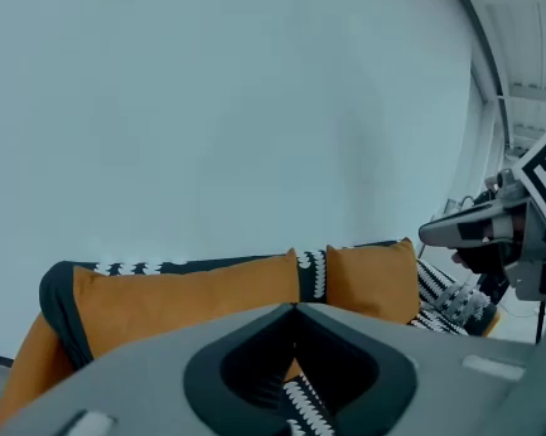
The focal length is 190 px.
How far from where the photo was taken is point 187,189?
1.565ft

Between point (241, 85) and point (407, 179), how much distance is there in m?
0.90

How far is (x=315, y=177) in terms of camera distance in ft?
2.01

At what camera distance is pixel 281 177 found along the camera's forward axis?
56.7cm

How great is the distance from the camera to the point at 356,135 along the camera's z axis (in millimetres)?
617

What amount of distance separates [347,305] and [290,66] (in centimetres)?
75.3

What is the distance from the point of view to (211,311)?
0.36 metres

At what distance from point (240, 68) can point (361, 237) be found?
80.6 centimetres

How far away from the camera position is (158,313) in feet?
1.05

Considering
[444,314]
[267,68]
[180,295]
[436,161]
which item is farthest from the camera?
[436,161]

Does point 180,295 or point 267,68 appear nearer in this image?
point 180,295

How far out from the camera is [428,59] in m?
0.62

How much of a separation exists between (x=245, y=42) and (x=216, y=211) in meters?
0.46

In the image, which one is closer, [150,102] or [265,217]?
[150,102]

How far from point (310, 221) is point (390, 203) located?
0.48m

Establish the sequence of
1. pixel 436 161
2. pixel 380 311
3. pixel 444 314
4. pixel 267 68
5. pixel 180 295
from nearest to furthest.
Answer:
pixel 180 295, pixel 267 68, pixel 380 311, pixel 444 314, pixel 436 161

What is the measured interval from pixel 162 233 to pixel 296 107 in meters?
0.52

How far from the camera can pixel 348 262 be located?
56.8cm

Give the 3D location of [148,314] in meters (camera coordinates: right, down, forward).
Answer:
(-0.240, 0.181, 0.313)

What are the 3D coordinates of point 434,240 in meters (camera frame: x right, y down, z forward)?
(0.184, 0.027, 0.172)

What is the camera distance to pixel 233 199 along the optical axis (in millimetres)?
535

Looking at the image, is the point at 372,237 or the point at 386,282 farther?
the point at 372,237

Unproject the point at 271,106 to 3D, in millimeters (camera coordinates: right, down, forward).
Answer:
(-10, -308, 480)
